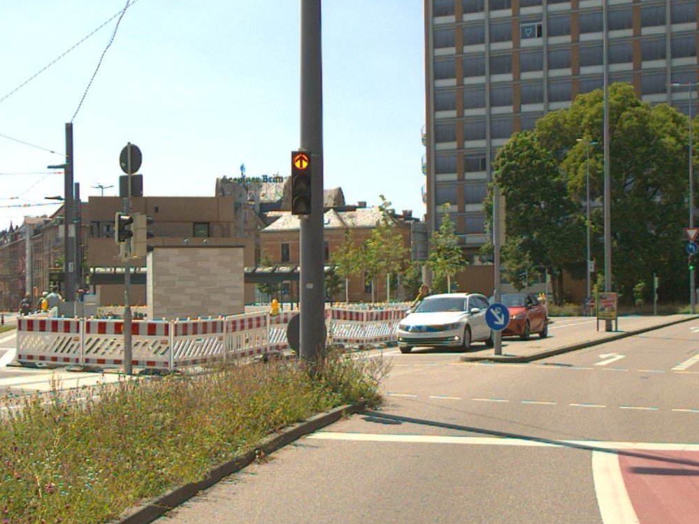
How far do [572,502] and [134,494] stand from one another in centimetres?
332

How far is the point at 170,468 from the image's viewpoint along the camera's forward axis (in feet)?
27.9

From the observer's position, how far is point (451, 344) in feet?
95.3

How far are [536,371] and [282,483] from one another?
44.3ft

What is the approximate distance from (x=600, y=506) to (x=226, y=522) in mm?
2806

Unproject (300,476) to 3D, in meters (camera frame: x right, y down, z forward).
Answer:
(-0.41, 1.72, 9.42)

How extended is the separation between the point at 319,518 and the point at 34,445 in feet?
6.80

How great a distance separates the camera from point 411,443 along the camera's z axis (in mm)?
11628

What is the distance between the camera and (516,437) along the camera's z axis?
12.2 m

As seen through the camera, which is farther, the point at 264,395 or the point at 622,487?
the point at 264,395

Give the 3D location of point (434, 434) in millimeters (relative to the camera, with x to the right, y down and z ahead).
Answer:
(923, 1799, 12296)

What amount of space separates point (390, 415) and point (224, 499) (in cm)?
597

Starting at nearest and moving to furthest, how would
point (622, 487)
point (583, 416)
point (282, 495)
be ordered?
1. point (282, 495)
2. point (622, 487)
3. point (583, 416)

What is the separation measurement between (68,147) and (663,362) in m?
21.8

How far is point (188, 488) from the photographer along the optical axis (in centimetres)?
826

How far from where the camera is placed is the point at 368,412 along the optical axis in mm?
14354

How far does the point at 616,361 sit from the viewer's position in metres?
24.7

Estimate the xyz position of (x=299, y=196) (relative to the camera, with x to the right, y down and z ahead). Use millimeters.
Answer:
(-668, -821, 14948)

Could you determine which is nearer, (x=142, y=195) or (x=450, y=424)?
(x=450, y=424)

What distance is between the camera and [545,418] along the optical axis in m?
13.9

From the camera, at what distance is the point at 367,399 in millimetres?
14887

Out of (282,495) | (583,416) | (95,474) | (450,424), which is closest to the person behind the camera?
(95,474)

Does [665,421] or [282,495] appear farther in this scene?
[665,421]
